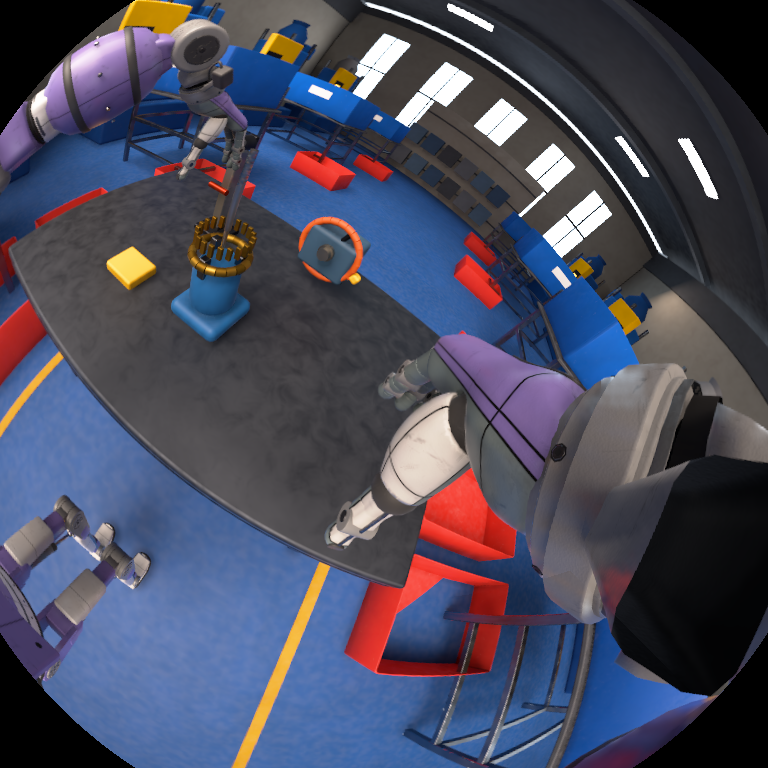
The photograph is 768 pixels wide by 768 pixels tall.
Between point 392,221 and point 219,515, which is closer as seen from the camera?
point 219,515

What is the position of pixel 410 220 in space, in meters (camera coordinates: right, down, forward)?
(0.494, -3.049, 4.510)

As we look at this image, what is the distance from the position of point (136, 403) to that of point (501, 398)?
2.021 ft

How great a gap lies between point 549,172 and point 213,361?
36.036 ft

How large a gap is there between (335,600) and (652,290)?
11845 millimetres

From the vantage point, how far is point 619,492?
23 mm

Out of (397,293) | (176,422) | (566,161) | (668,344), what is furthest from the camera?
(566,161)

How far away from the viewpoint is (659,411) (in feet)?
0.10

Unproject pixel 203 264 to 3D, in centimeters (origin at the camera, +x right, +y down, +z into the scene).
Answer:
(-33.9, -22.5, 40.7)

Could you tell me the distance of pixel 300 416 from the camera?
60.8 centimetres

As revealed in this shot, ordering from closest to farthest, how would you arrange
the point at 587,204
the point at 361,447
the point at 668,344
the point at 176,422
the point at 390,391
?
the point at 390,391 < the point at 176,422 < the point at 361,447 < the point at 668,344 < the point at 587,204

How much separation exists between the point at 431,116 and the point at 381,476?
35.235 ft

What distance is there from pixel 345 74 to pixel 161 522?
946.2 centimetres

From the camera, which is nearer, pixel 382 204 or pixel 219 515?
pixel 219 515

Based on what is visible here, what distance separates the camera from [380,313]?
0.98 metres

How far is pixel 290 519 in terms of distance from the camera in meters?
0.48

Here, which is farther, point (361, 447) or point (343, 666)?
point (343, 666)

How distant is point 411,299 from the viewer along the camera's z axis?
9.350ft

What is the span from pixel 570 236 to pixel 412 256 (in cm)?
840.9

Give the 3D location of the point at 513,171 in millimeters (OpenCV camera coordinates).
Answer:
(4303, -7060, 6533)

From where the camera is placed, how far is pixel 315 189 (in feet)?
10.24

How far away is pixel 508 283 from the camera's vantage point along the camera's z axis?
256.91 inches

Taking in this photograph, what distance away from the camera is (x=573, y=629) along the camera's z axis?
1.75 metres
